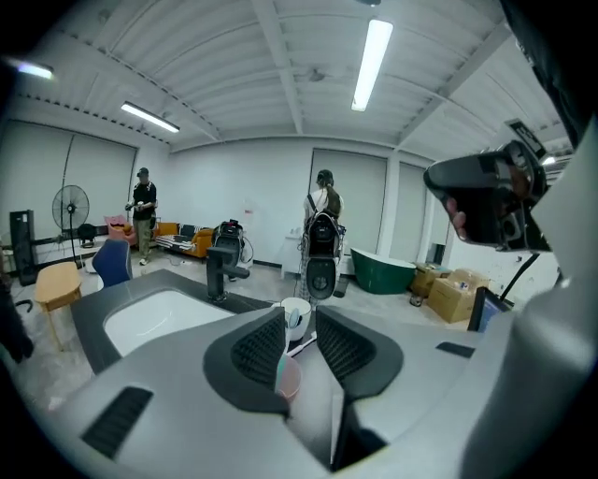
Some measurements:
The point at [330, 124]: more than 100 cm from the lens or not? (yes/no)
Yes

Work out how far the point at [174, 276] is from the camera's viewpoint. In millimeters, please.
About 512 mm

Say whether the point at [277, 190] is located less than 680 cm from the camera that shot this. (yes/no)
Yes

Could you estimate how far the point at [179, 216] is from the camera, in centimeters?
About 304.8 cm

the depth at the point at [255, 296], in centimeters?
About 175.8 cm

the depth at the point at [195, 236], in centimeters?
About 232.2 cm

